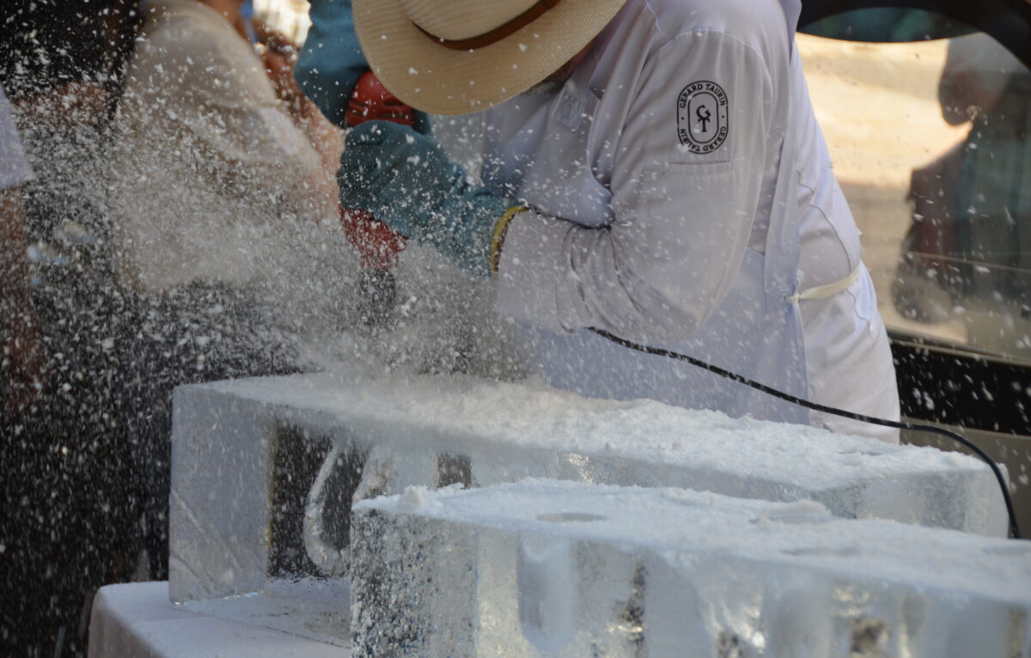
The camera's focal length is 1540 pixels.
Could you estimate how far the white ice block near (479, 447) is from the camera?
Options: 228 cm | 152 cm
152 cm
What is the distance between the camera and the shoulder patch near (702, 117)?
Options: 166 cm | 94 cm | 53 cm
166 cm
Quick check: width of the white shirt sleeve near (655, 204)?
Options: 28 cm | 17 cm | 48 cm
17 cm
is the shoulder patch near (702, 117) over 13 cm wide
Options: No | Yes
No
